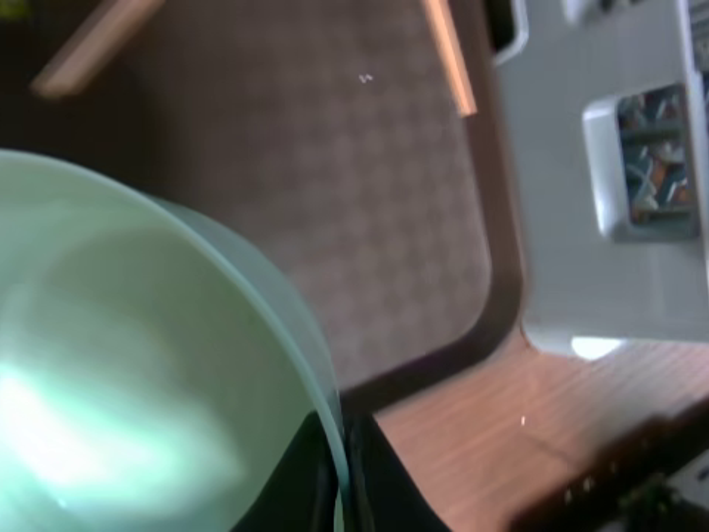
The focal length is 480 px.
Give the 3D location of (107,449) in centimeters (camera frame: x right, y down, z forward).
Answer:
(-5.9, 4.4, 11.0)

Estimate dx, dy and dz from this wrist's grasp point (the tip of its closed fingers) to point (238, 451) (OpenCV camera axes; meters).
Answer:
(-0.022, 0.009, 0.015)

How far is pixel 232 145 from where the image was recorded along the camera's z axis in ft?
0.661

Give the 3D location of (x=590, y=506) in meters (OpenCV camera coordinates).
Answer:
(0.153, 0.156, 0.316)

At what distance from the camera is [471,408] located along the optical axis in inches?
10.79

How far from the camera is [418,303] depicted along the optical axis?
250 mm

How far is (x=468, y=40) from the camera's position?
24.9 centimetres

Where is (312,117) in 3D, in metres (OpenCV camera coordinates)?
(-0.019, -0.067, 0.218)

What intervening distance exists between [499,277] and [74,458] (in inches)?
8.71

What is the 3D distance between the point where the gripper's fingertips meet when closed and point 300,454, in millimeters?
23

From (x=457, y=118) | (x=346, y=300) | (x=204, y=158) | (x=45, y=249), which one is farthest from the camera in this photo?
(x=457, y=118)

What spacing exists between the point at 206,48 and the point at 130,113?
0.041 m

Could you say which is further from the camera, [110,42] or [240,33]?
[240,33]

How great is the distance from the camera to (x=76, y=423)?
0.358ft

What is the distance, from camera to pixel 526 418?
29.4cm

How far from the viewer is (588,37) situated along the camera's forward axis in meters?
0.209

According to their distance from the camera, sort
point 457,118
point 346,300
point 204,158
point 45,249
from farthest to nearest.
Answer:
1. point 457,118
2. point 346,300
3. point 204,158
4. point 45,249

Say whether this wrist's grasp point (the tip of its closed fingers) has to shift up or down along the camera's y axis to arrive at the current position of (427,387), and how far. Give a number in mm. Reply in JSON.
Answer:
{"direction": "down", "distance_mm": 27}

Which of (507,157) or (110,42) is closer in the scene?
(110,42)

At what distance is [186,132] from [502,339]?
0.622 ft

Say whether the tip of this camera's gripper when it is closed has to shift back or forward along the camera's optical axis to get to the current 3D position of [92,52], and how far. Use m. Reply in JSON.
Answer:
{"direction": "forward", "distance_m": 0.020}

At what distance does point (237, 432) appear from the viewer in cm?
10.9

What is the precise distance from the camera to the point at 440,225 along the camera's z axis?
0.254 m

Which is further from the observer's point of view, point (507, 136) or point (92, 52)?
point (507, 136)

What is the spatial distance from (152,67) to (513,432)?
10.62 inches

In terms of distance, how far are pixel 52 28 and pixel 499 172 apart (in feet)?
0.692
